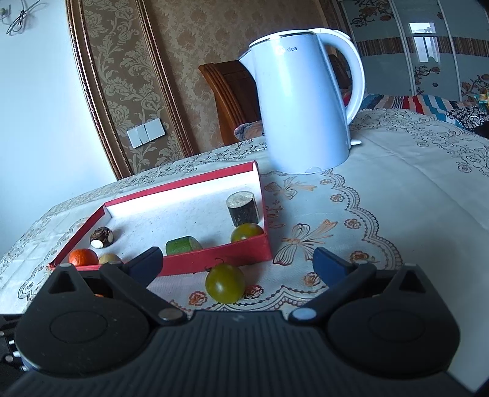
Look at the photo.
### Any idea which is longer in real life, the green tomato at pixel <225, 280> or the white kettle?
(A) the white kettle (B) the green tomato
(A) the white kettle

### Is the white kettle found to the left or right of the green tomato at pixel <225, 280> in this wrist-cam image?
(A) right (B) left
(A) right

### relative to the camera, is the green tomato at pixel <225, 280> farther or closer than the dark sugarcane segment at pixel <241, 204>?
(A) farther (B) closer
(B) closer

### With respect to the white kettle at pixel <306, 119>, what is the relative position of the dark sugarcane segment at pixel <241, 204> along the camera's left/right, up/down and forward/back axes?
(A) left: 10.1 centimetres, then up: 12.6 centimetres, then back: 7.4 centimetres (B) left: 10.1 centimetres, then down: 12.6 centimetres, then back: 7.4 centimetres (C) right: 10.1 centimetres, then up: 12.6 centimetres, then back: 7.4 centimetres (D) right: 10.1 centimetres, then down: 12.6 centimetres, then back: 7.4 centimetres
(B) left: 10.1 centimetres, then down: 12.6 centimetres, then back: 7.4 centimetres

### As the frame is displayed, does the green tomato at pixel <225, 280> sit down or up from the white kettle?
(A) down (B) up
(A) down

